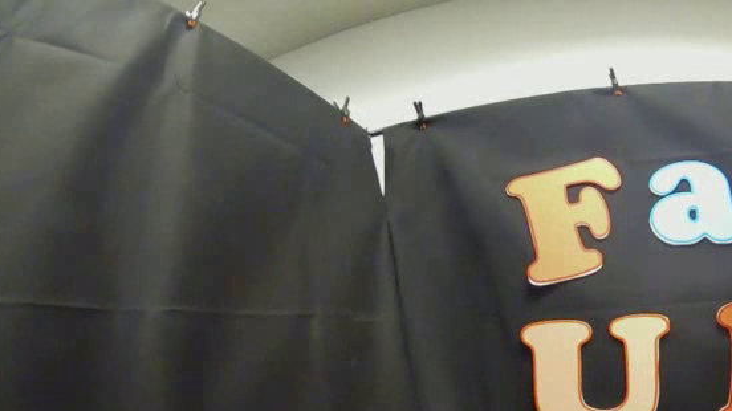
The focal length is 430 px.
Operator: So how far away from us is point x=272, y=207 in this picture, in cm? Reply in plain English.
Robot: Along the camera's viewing axis, point x=272, y=207 is 79.1 centimeters out.
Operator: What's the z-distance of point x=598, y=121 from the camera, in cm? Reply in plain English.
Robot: Seen from the camera, point x=598, y=121 lies at a depth of 96.4 centimeters.
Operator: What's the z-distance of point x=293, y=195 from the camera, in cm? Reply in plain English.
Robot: The distance between the lens and point x=293, y=195 is 85.7 centimeters.
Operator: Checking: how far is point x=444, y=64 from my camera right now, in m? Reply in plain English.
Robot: Point x=444, y=64 has a depth from the camera of 1.660 meters.
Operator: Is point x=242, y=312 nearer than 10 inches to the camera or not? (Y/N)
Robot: N
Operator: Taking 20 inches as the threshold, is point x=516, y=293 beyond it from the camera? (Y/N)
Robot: Y
